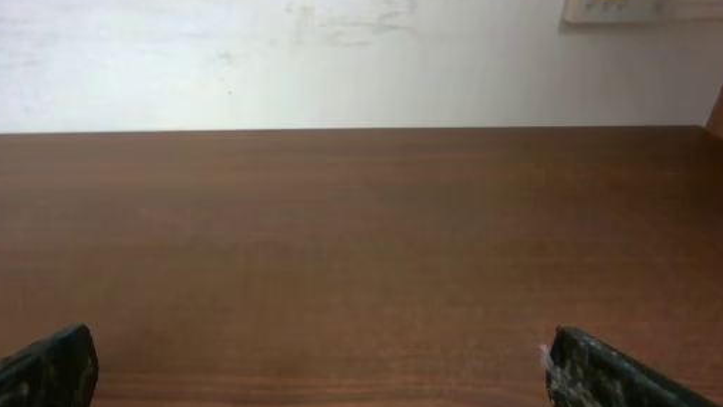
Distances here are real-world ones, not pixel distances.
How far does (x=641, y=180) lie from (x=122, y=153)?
60.5 cm

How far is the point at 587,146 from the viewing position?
2.016 feet

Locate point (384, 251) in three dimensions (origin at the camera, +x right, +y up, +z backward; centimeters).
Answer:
(1.9, -4.1, -40.4)

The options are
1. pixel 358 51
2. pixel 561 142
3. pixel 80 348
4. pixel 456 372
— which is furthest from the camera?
pixel 561 142

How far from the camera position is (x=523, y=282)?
38.0 cm

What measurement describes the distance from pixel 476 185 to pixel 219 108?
0.339m

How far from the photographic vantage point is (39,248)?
0.380 meters

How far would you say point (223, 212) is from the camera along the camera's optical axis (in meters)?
0.444

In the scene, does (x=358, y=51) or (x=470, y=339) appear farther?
(x=358, y=51)

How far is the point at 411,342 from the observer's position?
31.9cm

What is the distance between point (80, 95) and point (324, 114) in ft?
1.046

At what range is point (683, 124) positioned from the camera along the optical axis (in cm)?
68.9

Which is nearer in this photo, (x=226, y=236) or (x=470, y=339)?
(x=470, y=339)

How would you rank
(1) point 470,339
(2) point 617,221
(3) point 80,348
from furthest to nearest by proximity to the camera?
(2) point 617,221, (1) point 470,339, (3) point 80,348

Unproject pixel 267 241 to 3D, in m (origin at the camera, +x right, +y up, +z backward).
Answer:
(-0.084, -0.034, -0.407)

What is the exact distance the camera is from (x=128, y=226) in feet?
1.362

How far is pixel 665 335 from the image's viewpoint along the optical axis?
339 mm

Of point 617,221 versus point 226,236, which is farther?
point 617,221

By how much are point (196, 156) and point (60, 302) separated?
25.1 centimetres

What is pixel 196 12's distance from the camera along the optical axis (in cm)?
52.9

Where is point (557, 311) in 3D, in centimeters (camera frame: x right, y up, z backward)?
(14.3, -7.9, -35.3)

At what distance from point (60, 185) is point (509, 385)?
47.2cm

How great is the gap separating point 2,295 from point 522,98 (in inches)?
24.34
